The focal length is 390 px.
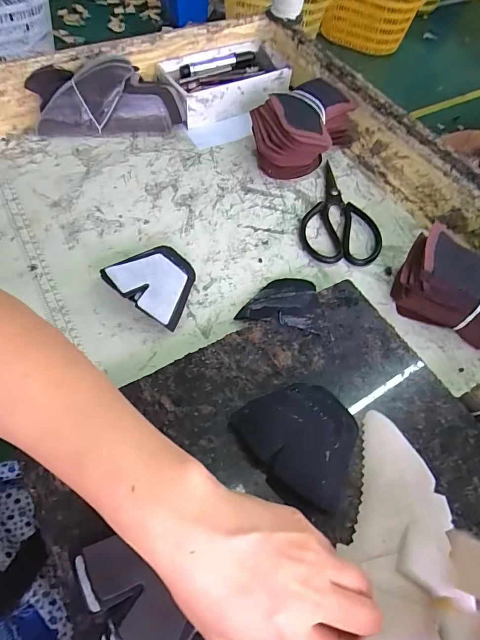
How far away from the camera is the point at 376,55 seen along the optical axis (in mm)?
2053

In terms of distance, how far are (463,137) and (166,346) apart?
1.667 m

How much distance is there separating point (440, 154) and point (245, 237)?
259mm

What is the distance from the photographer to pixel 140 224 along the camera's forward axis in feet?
1.573

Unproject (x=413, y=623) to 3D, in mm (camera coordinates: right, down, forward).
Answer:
(119, 209, 269)

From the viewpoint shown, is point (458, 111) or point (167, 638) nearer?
point (167, 638)

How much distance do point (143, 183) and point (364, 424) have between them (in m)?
0.398

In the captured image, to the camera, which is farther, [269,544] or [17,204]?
[17,204]

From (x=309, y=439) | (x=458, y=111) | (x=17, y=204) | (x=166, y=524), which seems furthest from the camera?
(x=458, y=111)

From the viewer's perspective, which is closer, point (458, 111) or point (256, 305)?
point (256, 305)

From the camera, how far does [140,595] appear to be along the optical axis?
0.793 ft

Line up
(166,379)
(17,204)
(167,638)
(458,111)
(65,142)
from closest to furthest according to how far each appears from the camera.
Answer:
(167,638) < (166,379) < (17,204) < (65,142) < (458,111)

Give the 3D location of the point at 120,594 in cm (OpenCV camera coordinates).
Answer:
(-7.4, 16.9, 24.0)

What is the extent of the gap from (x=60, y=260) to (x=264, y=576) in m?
0.378

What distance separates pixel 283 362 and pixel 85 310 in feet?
0.701

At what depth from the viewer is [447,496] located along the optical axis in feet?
1.048

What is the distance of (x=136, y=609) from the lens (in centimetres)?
23.8

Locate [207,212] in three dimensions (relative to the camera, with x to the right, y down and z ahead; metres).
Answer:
(-0.041, -0.138, 0.499)

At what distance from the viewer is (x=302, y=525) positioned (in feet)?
0.776

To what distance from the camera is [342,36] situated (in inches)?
80.01

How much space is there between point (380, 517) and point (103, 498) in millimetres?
217

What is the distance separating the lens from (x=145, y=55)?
0.553 meters

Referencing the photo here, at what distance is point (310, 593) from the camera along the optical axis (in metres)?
0.215
